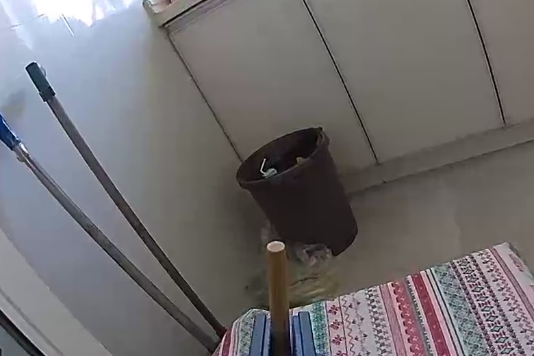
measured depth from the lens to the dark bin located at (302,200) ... 104 cm
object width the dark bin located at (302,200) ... 22 cm
